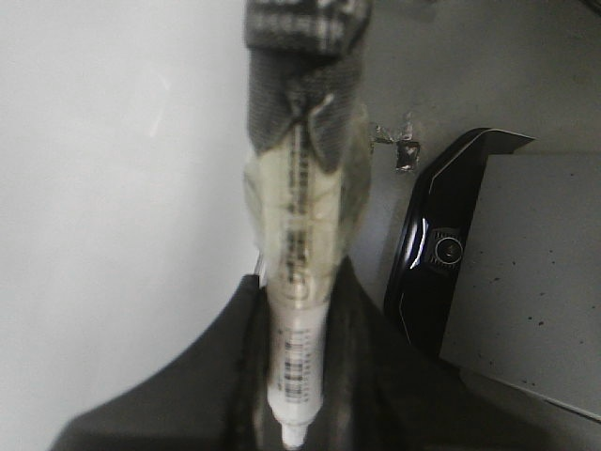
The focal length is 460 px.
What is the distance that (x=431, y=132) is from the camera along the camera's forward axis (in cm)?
104.2

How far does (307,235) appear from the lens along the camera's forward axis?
98 mm

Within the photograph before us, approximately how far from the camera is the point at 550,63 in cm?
104.3

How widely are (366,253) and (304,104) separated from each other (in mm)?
964

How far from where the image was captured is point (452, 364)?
784mm

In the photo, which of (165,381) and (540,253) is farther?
(540,253)

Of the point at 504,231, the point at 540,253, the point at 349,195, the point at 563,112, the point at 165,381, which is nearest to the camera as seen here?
the point at 165,381

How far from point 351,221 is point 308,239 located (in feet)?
0.045

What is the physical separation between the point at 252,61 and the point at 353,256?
96.0cm

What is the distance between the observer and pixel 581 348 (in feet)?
1.743

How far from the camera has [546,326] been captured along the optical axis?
594mm

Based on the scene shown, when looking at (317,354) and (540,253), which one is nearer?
(317,354)

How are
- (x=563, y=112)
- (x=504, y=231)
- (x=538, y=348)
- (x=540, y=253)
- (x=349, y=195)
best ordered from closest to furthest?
(x=349, y=195)
(x=538, y=348)
(x=540, y=253)
(x=504, y=231)
(x=563, y=112)

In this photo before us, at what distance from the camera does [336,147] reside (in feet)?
0.294

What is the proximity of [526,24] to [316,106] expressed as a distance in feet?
3.810

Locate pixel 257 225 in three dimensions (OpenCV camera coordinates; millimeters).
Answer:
(-10, 5, 108)

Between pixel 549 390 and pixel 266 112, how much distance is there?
0.612 meters

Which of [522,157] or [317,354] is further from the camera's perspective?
[522,157]

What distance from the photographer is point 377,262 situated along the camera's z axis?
1.024 metres

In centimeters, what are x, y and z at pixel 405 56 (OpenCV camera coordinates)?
(23.8, -33.8, 105.9)

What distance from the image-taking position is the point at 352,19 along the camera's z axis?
3.16 inches

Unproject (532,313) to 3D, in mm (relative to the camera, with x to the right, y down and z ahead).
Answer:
(310, 146, 622)

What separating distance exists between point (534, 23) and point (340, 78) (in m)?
1.167
